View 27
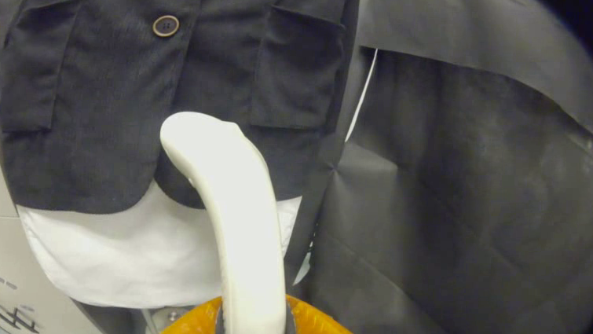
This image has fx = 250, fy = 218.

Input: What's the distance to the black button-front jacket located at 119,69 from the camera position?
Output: ~167 millimetres
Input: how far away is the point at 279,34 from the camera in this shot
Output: ~229 millimetres
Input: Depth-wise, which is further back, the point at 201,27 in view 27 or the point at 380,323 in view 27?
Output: the point at 380,323 in view 27
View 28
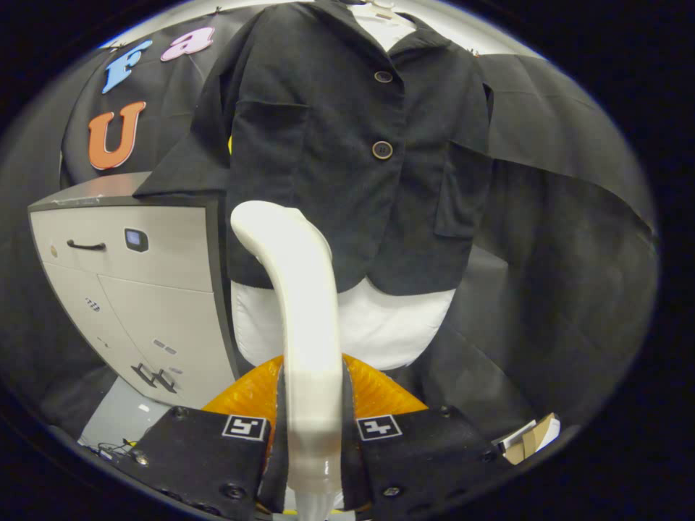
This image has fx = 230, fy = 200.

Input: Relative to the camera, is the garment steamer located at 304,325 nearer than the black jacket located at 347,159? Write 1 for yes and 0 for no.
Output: 1
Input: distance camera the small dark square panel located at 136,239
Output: ~230 millimetres
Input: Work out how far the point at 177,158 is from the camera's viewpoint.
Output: ~221 millimetres
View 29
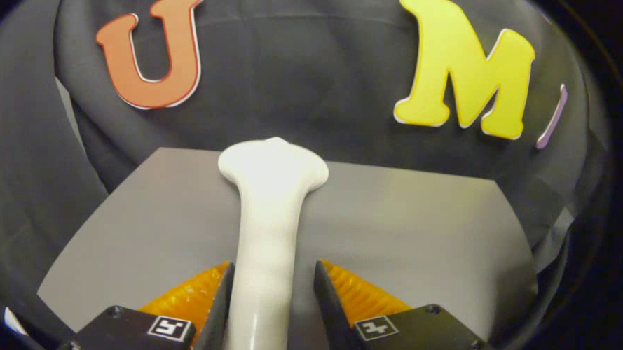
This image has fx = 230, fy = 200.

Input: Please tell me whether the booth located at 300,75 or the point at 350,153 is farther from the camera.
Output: the point at 350,153
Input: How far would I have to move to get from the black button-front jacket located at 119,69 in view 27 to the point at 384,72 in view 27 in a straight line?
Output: ~768 millimetres
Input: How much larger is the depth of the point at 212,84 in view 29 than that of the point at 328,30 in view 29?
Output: ~52 millimetres
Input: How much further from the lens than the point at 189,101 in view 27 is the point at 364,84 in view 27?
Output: ~602 millimetres
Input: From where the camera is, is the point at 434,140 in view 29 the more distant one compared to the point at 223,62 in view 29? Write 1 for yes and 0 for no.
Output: 1
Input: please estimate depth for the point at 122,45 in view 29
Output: ~231 millimetres
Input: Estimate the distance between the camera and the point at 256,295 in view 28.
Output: ~272 millimetres
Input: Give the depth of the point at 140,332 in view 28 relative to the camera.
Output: ~319 millimetres
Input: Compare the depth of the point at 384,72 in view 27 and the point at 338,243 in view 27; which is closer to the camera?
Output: the point at 384,72 in view 27
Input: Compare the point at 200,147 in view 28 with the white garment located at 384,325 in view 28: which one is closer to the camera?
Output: the point at 200,147 in view 28
